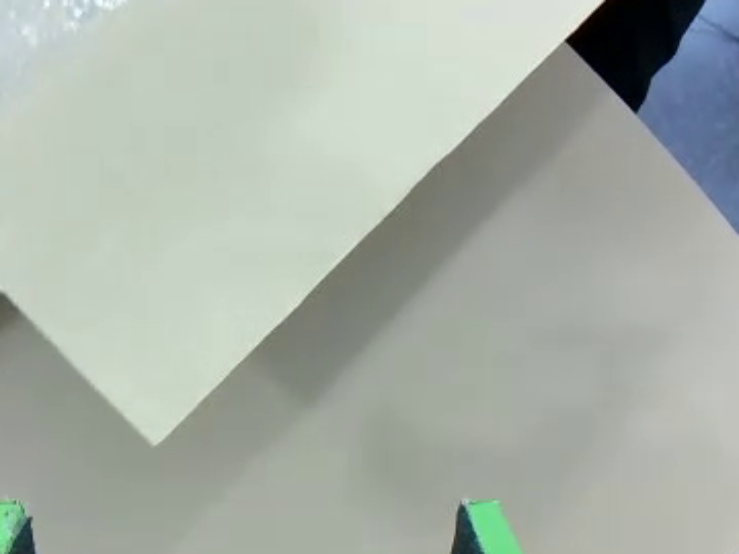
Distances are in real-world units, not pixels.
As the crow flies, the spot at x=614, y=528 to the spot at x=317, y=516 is 183 mm.
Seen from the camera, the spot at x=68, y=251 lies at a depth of 242 mm.
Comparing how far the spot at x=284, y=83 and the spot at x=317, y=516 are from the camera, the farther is the spot at x=317, y=516.
